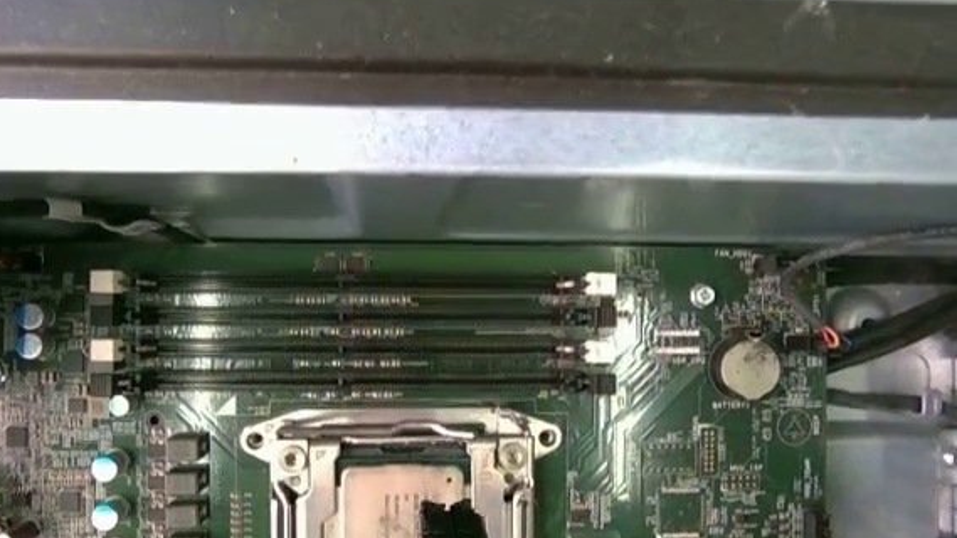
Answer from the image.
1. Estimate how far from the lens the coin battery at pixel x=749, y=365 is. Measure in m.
It's 0.22 m away.
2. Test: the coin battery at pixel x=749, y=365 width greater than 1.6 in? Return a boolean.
False
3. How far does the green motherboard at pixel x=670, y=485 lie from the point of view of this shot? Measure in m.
Somewhere near 0.22 m.
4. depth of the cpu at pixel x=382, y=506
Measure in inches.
The cpu at pixel x=382, y=506 sits about 8 in away.
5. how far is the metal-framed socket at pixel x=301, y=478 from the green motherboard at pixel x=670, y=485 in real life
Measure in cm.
Roughly 12 cm.
